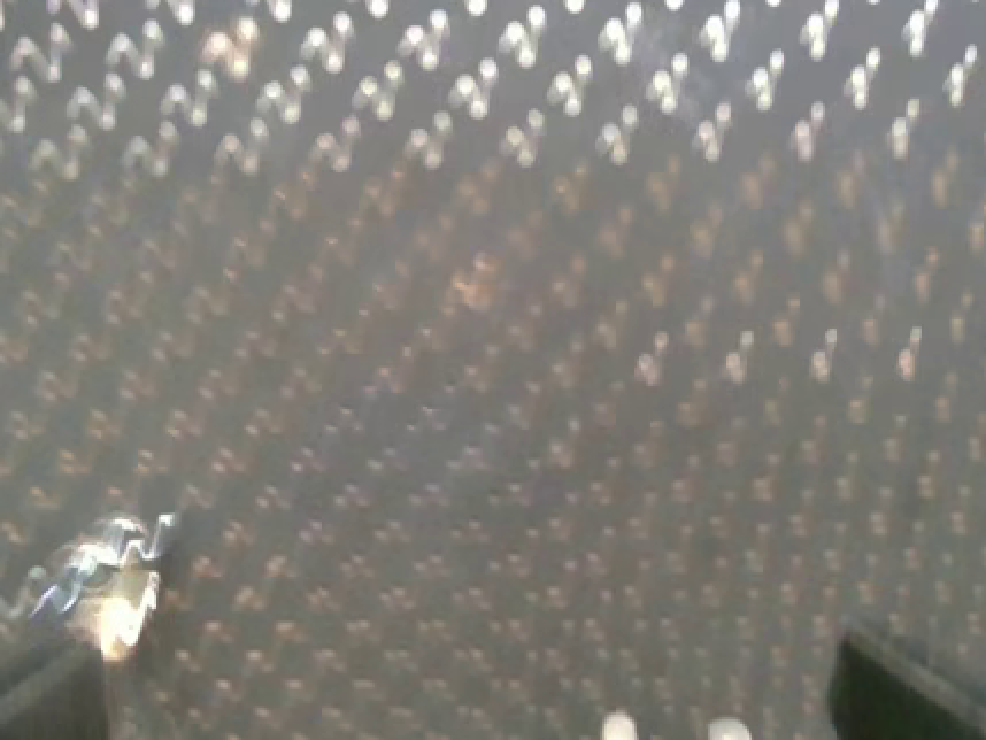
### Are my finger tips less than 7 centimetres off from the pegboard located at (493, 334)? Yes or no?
No

